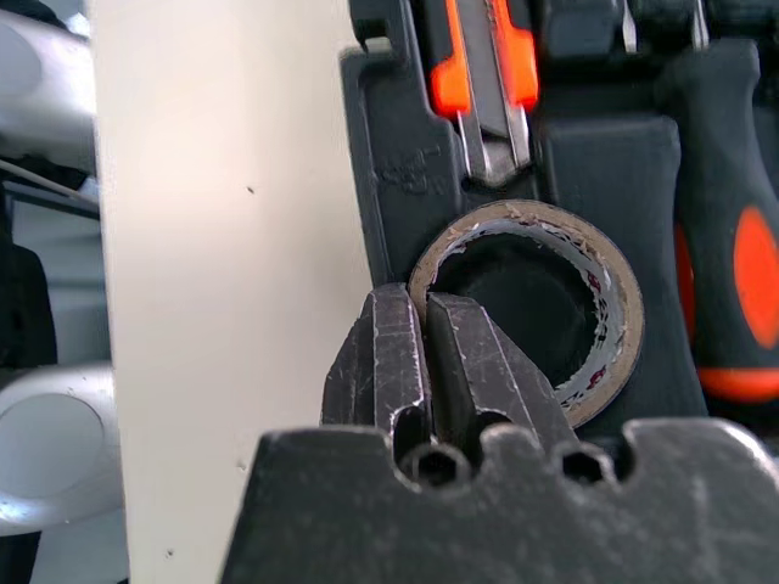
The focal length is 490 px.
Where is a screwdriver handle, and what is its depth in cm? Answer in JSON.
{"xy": [726, 200], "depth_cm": 11.4}
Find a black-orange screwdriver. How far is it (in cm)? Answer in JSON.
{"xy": [480, 43], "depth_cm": 11.9}
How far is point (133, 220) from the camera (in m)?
0.139
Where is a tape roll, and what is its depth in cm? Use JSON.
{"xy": [555, 230], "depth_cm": 10.3}
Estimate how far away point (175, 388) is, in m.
0.133
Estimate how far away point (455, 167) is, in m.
0.115
